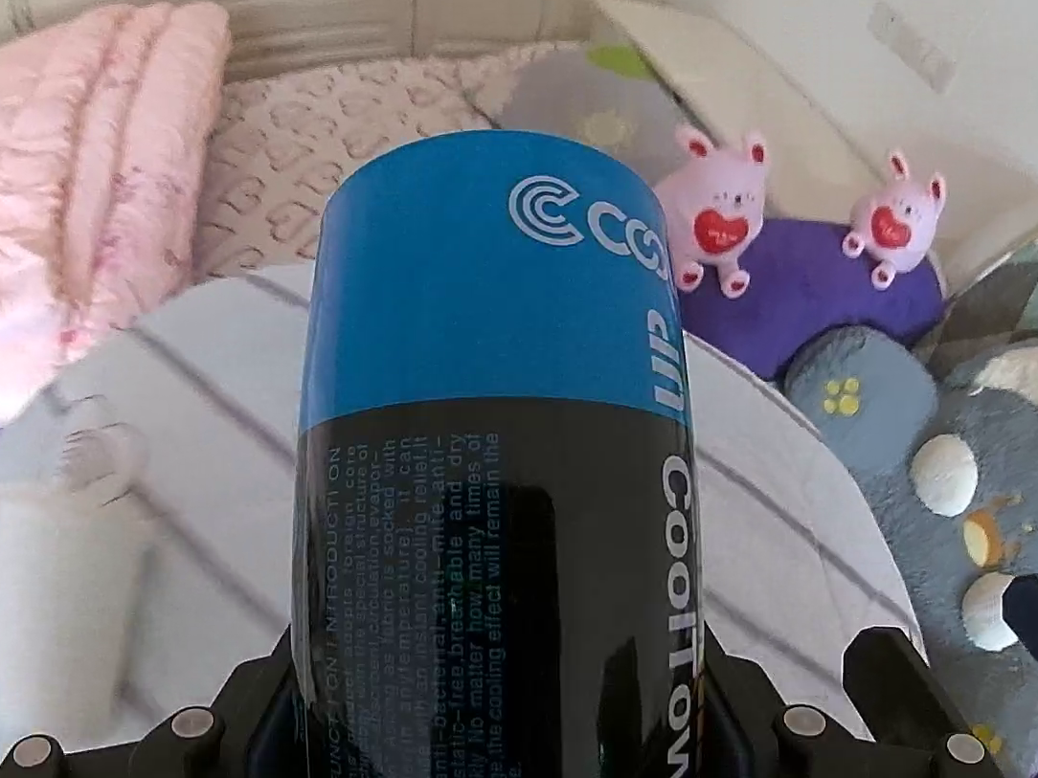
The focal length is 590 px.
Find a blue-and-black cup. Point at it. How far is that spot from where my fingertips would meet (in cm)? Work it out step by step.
Where the fingertips would meet: pixel (493, 607), depth ≈ 13.1 cm
Blue-and-black cup: pixel (498, 511), depth ≈ 7.2 cm
Ahead = object depth - fingertip depth = 7.2 - 13.1 = -5.9 cm
Right of the fingertips ≈ 0.1 cm
Down from the fingertips ≈ -2.8 cm
Straight-line distance = √(ahead² + right² + down²) = √((-5.9)² + 0.1² + (-2.8)²) = 6.5 cm
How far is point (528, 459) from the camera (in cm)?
7.3
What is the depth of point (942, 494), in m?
0.546
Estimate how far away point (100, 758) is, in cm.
6.5
